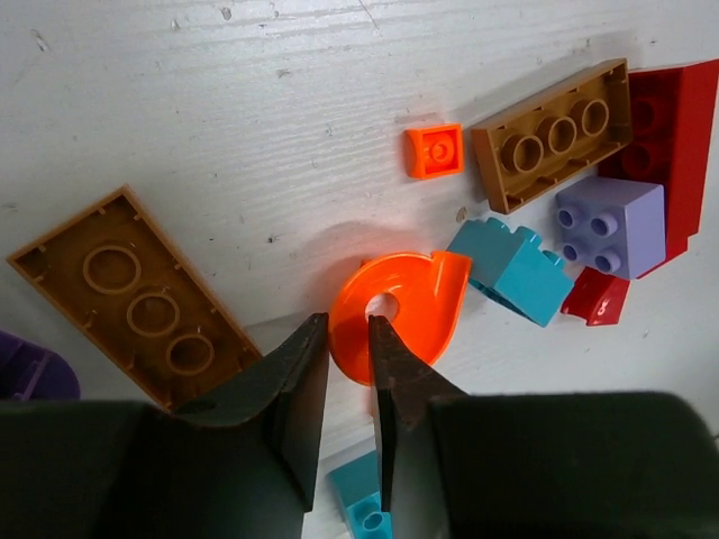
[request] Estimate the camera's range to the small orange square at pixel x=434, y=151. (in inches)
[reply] 5.6
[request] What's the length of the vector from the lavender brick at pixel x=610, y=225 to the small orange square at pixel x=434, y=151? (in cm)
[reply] 7.1
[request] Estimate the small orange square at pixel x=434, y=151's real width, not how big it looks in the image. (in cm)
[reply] 1.9
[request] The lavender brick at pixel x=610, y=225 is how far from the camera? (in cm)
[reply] 15.6
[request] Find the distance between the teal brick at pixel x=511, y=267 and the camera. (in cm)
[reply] 14.0
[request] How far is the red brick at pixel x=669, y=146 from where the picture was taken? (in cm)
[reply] 15.5
